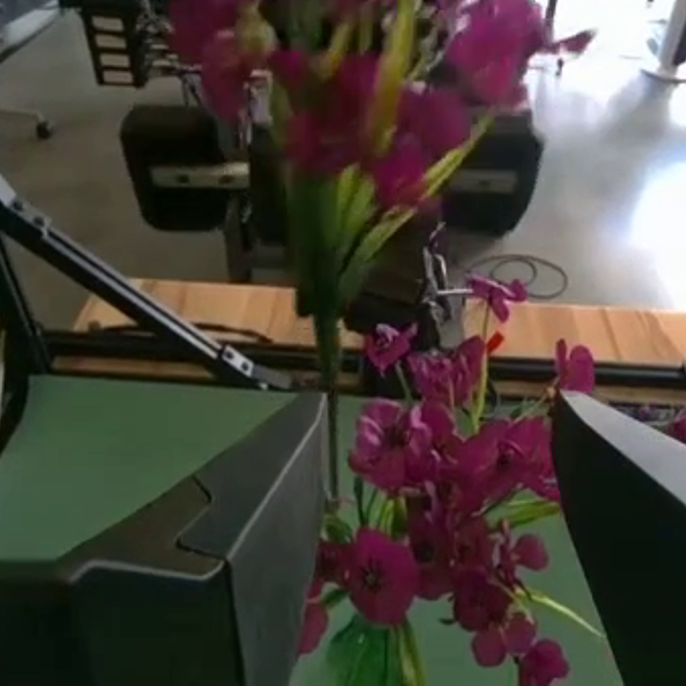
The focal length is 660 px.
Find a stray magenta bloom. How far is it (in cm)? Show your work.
Location: (385, 573)
Endpoints: (378, 624), (388, 539)
Span in pixels = sqrt((388 - 378)^2 + (624 - 539)^2) = 86 px
Physical span: about 3.0 cm
Distance = focal length * physical span / span in pixels = 660 * 3.0 / 86 = 23.0 cm
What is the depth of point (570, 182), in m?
2.732
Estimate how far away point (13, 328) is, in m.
0.624
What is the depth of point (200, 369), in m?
0.699
